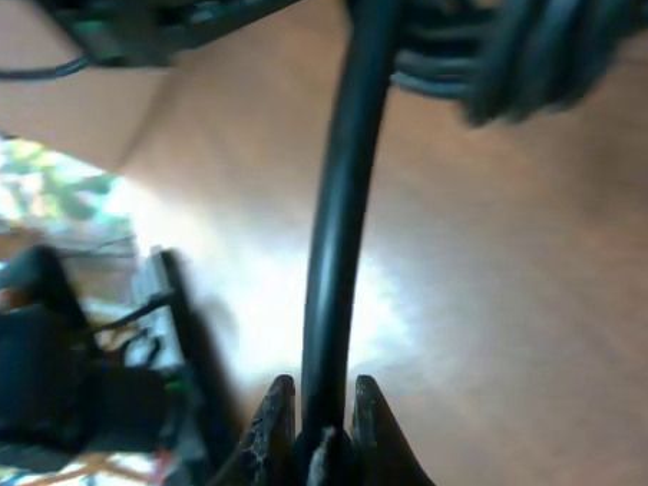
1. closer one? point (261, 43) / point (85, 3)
Point (85, 3)
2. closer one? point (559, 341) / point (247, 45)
Point (559, 341)
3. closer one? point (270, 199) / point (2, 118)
Point (270, 199)
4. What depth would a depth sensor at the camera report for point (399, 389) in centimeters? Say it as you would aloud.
Twenty-four centimetres
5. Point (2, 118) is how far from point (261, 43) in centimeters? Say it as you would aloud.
Forty-five centimetres
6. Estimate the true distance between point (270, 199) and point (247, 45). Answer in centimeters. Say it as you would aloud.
Twenty-four centimetres
